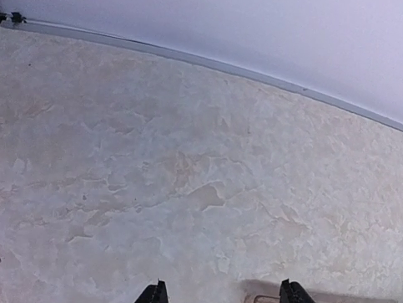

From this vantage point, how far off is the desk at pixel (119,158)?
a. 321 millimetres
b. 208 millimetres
a
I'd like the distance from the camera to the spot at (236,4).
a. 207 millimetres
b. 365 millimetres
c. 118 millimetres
b
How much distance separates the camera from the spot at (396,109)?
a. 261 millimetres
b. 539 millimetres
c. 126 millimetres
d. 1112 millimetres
b
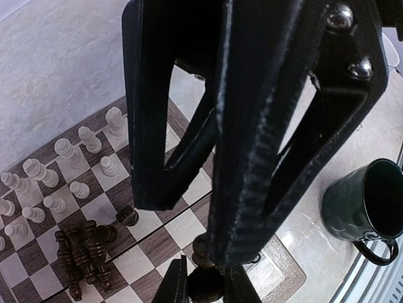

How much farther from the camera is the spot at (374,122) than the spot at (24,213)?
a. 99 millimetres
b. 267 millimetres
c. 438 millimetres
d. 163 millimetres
d
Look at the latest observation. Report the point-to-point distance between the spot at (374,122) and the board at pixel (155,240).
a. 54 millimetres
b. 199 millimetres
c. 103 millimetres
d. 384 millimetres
d
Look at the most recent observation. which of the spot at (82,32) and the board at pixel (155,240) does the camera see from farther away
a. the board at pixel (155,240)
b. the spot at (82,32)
b
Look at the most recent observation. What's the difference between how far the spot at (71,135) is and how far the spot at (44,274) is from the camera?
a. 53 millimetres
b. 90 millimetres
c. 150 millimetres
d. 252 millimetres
a
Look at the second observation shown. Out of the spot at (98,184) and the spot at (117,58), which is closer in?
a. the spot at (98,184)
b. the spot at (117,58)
a
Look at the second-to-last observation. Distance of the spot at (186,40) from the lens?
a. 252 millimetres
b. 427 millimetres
b
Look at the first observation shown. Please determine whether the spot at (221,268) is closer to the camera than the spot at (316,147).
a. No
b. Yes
b
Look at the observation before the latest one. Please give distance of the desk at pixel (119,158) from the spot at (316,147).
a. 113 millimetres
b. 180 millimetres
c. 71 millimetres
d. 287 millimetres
d
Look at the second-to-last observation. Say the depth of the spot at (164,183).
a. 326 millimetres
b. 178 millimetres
a
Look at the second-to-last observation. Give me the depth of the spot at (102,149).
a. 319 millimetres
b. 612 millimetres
a
